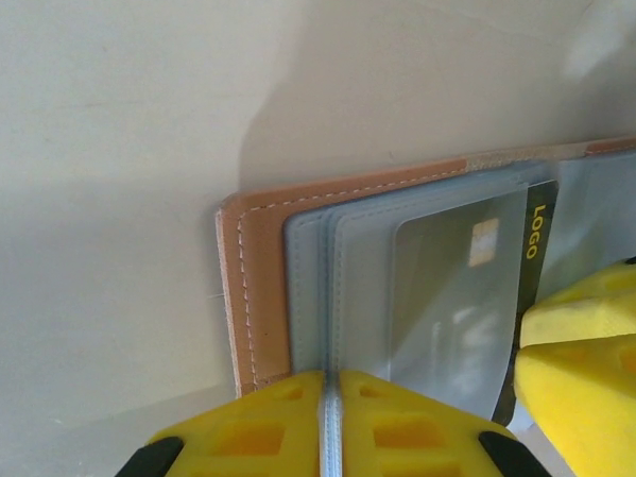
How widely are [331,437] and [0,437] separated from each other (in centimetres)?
6.2

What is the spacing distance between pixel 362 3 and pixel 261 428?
77 mm

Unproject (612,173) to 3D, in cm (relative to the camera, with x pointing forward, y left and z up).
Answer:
(12.1, -8.7, 1.9)

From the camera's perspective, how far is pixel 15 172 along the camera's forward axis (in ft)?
0.20

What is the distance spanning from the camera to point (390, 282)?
0.09 meters

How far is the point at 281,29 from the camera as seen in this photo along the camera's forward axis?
0.07 m

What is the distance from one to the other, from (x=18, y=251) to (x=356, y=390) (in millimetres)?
62

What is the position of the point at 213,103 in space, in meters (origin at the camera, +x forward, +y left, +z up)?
(0.070, 0.017, 0.023)

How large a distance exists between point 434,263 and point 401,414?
0.122 ft

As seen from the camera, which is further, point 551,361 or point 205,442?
point 551,361

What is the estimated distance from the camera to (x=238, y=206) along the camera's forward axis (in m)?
0.07

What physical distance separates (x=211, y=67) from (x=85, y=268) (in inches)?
1.55

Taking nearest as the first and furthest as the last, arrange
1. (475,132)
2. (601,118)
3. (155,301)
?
(155,301)
(475,132)
(601,118)

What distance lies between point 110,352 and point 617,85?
0.475ft

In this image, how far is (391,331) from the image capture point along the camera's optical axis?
0.10 m

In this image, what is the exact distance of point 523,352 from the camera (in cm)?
10.1

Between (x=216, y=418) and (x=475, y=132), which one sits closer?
(x=216, y=418)

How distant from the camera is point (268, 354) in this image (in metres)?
0.09

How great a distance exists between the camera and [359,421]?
6.8 cm

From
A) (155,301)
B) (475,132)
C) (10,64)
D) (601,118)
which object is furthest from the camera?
(601,118)

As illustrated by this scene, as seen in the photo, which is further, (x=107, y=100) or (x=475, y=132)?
(x=475, y=132)

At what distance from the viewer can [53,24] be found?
0.186ft

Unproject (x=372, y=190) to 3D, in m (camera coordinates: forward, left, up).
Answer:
(0.086, -0.011, 0.010)
